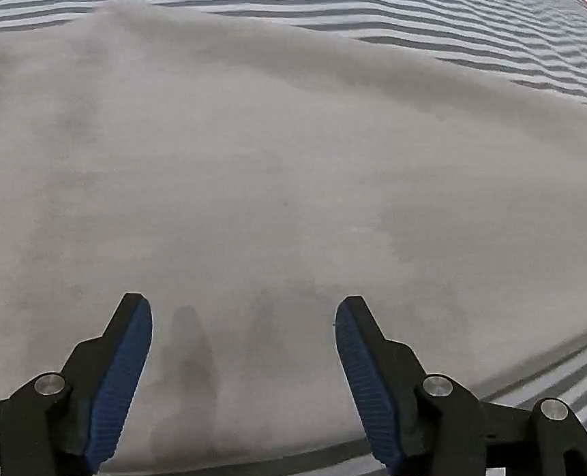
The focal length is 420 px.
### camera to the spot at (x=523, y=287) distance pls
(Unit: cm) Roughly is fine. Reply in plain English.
Around 22cm.

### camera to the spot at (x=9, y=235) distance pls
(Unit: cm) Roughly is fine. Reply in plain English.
Around 16cm.

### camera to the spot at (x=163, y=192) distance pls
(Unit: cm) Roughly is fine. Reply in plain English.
Around 19cm.

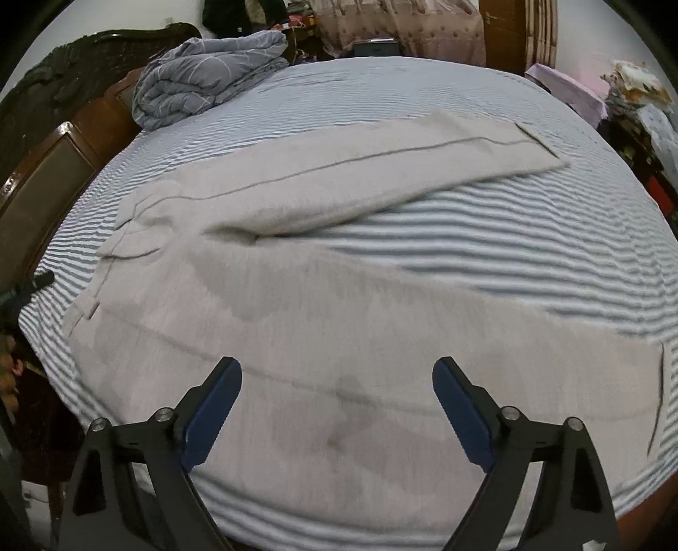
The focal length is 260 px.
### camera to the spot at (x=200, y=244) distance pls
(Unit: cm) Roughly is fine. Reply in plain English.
Around 25cm.

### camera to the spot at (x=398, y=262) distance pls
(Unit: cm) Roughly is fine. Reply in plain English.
Around 23cm.

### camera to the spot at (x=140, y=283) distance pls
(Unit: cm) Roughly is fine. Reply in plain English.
Around 26cm.

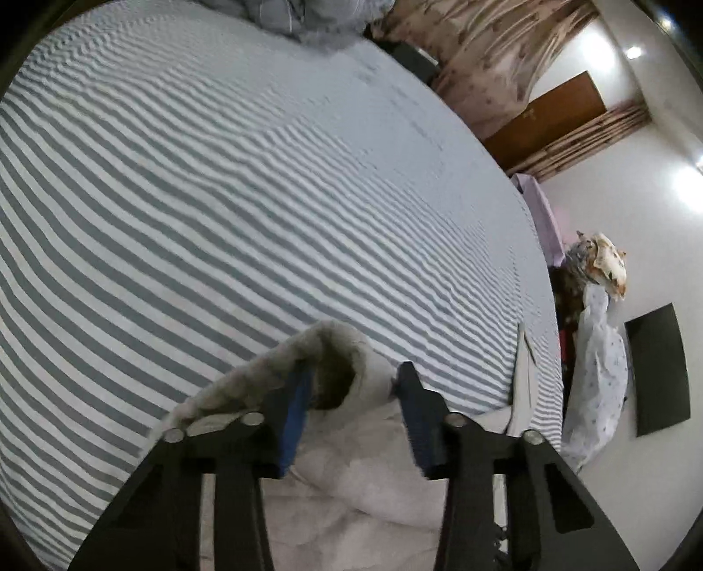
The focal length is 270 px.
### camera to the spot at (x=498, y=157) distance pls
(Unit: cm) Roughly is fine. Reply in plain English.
Around 294cm.

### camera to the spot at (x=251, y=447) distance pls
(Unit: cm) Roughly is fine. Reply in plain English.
Around 6cm.

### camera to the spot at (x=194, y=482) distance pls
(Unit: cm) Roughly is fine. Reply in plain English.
Around 5cm.

